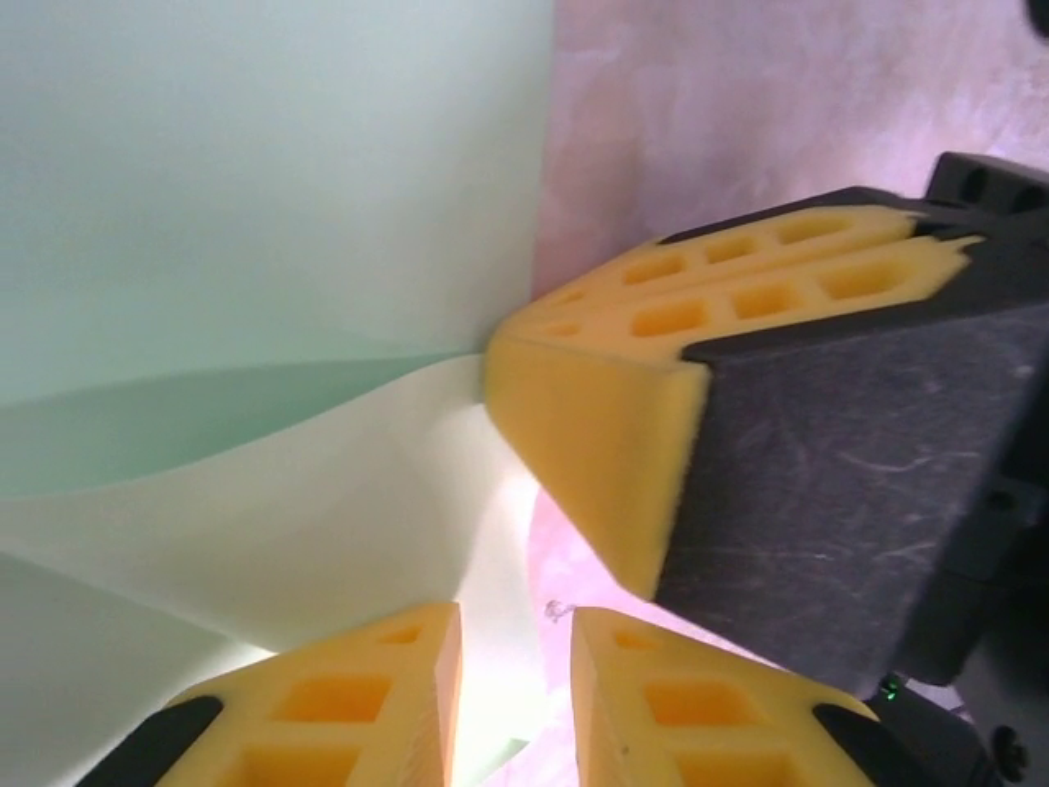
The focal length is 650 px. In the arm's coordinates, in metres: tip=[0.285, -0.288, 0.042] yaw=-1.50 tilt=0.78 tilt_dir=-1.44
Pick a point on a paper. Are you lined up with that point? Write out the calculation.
Paper: at (387, 504)
Spot straight below the gripper: (416, 557)
Gap right in the picture ≈ -0.004 m
Gap up in the picture ≈ 0.011 m
Picture right, in the arm's axes = (cos(yaw), sin(yaw)) = (cos(-1.50), sin(-1.50)) = (0.071, -0.997)
Picture up, in the arm's axes = (-sin(yaw), cos(yaw)) = (0.997, 0.071)
Move = gap right * picture right + gap up * picture up = -0.004 * (0.071, -0.997) + 0.011 * (0.997, 0.071) = (0.011, 0.005) m
Goal = tip + move = (0.285, -0.288) + (0.011, 0.005) = (0.296, -0.283) m
Distance to move = sqrt(0.011^2 + 0.005^2) = 0.012 m
Lined up (within 0.02 m)? 0.012 < 0.02, so yes
